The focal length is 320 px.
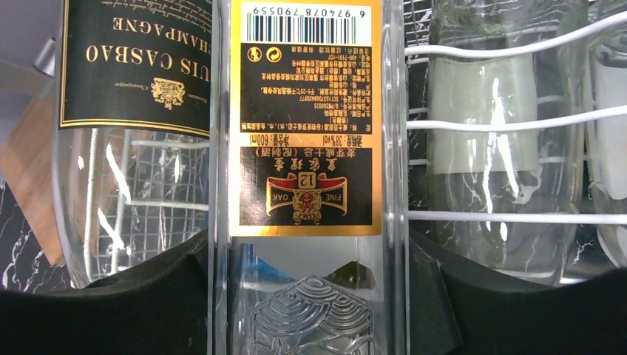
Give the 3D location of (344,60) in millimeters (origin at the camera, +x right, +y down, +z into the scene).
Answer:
(9, -35, 94)

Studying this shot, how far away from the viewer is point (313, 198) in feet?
0.31

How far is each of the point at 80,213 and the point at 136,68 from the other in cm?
7.1

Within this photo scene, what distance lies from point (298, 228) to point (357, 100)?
0.04m

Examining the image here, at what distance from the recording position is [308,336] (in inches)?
3.97

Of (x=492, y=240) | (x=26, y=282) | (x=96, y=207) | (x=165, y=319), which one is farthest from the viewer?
(x=26, y=282)

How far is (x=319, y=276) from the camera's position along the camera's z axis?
9.9 centimetres

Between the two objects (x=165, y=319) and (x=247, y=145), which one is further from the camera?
(x=247, y=145)

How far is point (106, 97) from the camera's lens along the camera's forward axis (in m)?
0.14

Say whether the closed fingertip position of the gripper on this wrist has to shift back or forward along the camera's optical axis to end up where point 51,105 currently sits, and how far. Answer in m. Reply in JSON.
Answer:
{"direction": "forward", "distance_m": 0.290}

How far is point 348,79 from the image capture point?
0.09 meters

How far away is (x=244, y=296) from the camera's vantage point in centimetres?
10.0

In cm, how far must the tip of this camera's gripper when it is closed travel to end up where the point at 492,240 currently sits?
15.6

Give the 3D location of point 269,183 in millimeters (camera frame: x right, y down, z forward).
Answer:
(-13, 1, 93)

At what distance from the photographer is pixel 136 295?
0.203 ft

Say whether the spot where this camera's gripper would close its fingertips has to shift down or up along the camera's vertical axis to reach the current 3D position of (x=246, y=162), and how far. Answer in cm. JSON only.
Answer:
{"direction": "up", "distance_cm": 2.4}

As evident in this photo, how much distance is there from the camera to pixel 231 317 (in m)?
0.10

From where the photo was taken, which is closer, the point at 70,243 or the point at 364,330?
the point at 364,330

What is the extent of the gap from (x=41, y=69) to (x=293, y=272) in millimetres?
400

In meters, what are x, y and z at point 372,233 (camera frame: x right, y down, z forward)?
(0.017, 0.015, 0.094)

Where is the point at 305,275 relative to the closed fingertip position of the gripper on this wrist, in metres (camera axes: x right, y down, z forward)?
(-0.001, 0.010, -0.051)

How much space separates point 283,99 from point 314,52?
1.7cm

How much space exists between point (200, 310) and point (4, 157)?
56.5 cm

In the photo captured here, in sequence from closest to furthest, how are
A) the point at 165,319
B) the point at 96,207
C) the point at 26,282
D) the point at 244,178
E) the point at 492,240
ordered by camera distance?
the point at 165,319 < the point at 244,178 < the point at 96,207 < the point at 492,240 < the point at 26,282

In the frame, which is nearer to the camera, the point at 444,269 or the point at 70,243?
the point at 444,269

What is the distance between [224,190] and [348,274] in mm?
46

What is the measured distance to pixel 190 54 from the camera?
14.8cm
